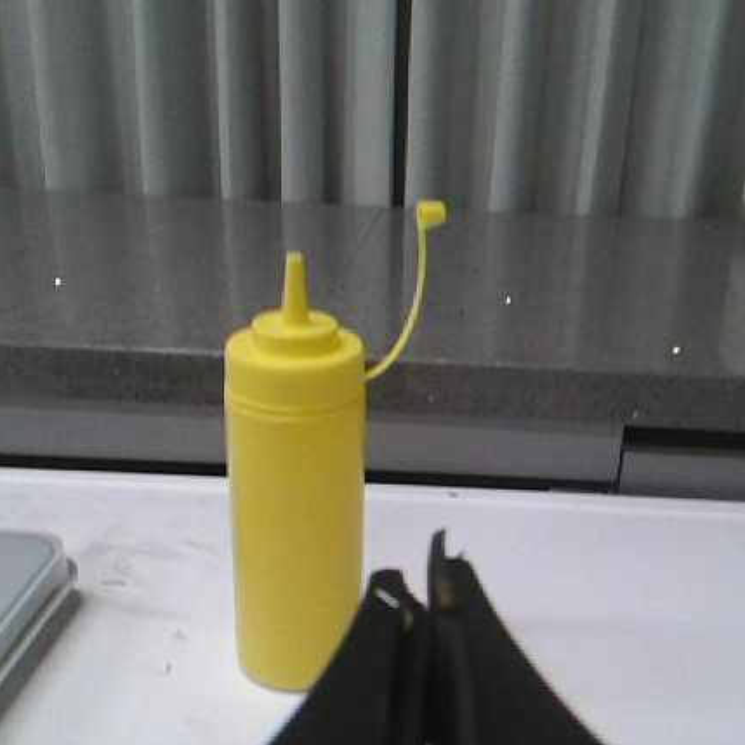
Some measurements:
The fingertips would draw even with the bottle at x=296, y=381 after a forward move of 0.24 meters.
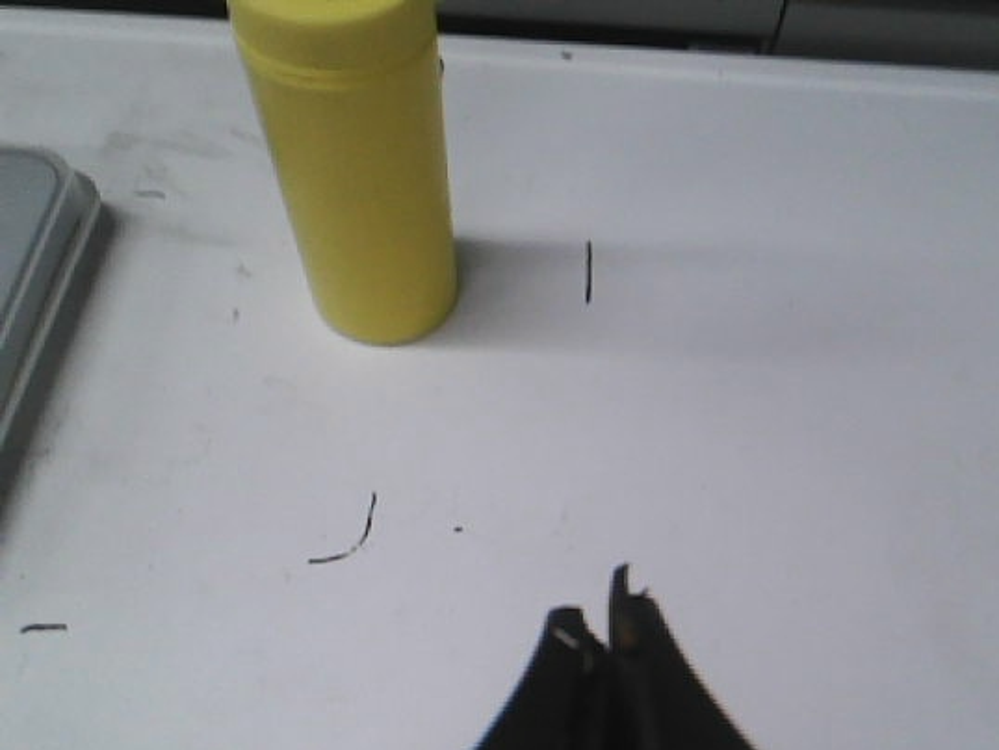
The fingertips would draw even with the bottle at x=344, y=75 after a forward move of 0.20 meters.
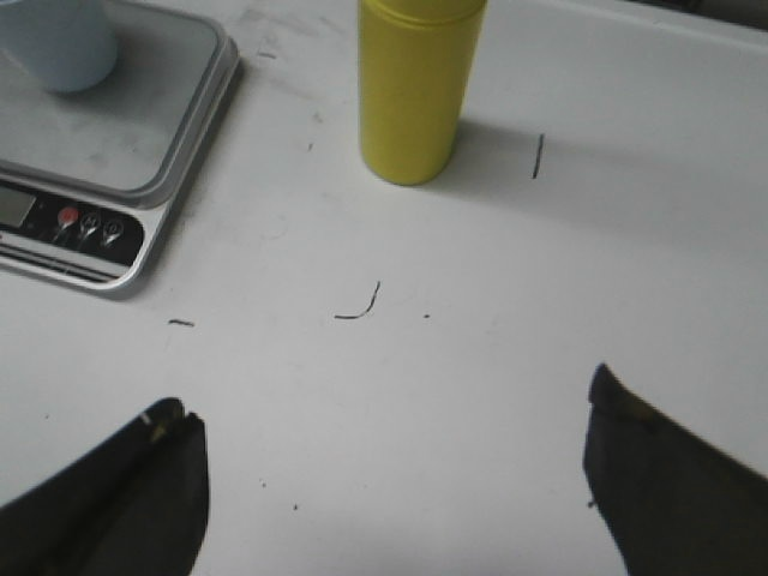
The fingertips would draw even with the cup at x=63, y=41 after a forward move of 0.25 meters.
